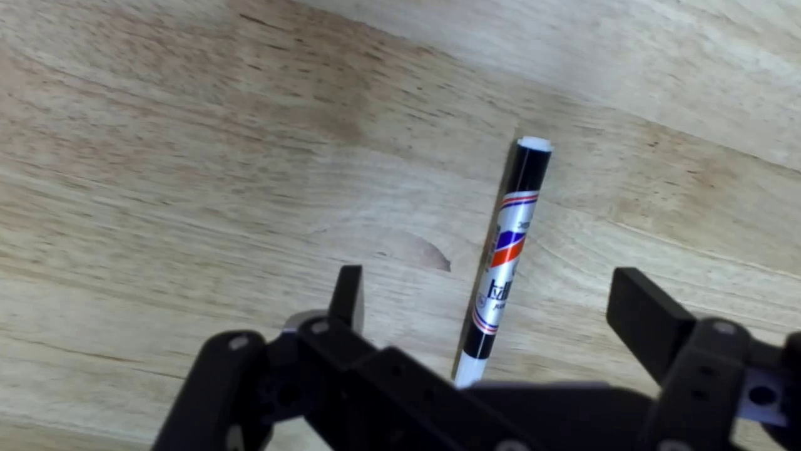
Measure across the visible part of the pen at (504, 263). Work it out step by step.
True size ≈ 1.5 cm
Edge pixels: (487, 259), (516, 267)
Apparent size = √((516 − 487)² + (267 − 259)²) = 30 px
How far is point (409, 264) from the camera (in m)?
0.239
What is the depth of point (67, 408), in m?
0.257
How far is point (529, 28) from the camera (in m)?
0.204
